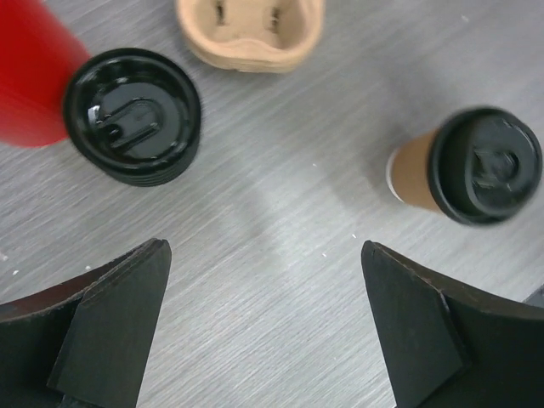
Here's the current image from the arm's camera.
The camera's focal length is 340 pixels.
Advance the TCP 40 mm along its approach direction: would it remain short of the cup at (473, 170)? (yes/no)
Yes
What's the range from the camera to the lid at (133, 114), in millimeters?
237 mm
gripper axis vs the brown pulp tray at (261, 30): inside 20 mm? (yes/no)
Yes
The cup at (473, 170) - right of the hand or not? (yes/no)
Yes
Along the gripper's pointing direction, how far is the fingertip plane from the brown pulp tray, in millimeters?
210 mm
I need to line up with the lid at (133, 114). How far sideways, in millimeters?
Left 95 mm
